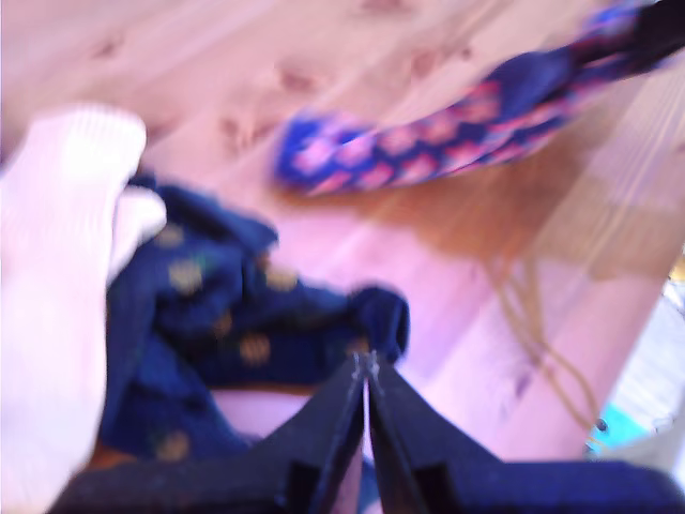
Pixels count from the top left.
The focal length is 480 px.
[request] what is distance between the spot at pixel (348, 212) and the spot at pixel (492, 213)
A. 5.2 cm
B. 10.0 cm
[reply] B
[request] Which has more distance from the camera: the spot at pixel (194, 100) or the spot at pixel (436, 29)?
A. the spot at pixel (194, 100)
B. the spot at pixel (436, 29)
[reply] B
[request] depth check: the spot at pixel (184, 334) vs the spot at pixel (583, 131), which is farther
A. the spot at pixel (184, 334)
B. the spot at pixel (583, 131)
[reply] B
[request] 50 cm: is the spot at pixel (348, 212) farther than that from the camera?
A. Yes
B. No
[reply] B
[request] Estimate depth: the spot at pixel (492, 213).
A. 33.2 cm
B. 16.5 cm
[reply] A
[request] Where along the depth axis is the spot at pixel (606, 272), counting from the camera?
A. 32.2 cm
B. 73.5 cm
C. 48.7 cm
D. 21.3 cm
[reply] A
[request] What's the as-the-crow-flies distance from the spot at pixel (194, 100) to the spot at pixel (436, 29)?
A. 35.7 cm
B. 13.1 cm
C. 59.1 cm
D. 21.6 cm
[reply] D
